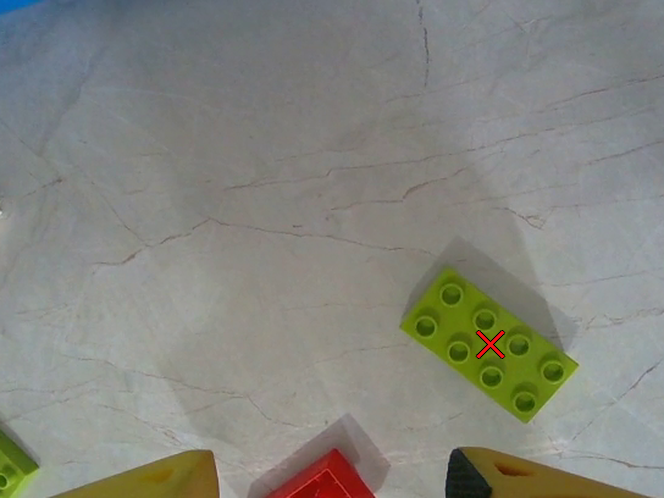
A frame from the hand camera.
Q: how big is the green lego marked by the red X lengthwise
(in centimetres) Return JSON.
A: {"estimate_cm": 6.5}
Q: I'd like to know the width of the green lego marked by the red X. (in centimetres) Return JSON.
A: {"estimate_cm": 3.1}
